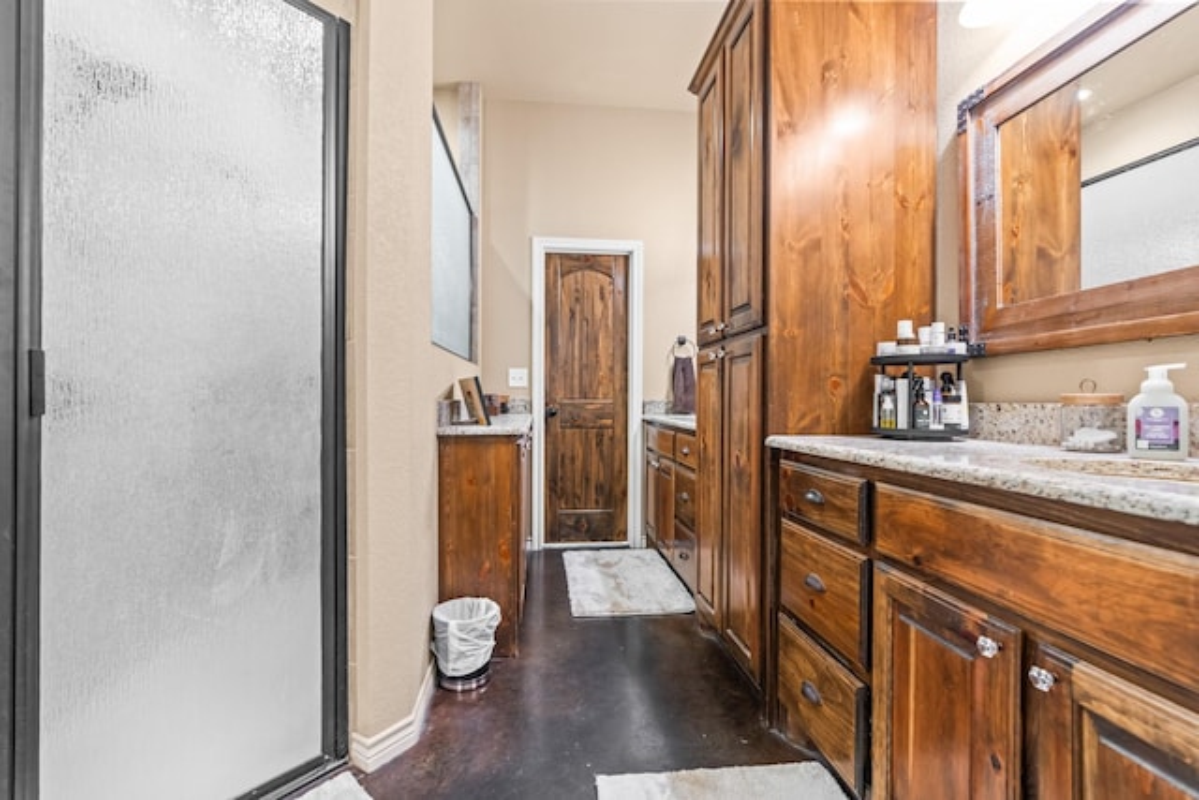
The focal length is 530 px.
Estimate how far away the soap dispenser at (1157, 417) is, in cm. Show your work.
Endpoints: (1157, 364), (1157, 459)
True size ≈ 19.0 cm
Apparent size = 459 − 364 = 95 px
Depth = focal length × true size / apparent size = 530 × 19.0 / 95 = 106.0 cm
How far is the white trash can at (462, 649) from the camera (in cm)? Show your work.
Endpoints: (466, 596), (466, 690)
True size ≈ 33.6 cm
Apparent size = 690 − 596 = 94 px
Depth = focal length × true size / apparent size = 530 × 33.6 / 94 = 189.4 cm
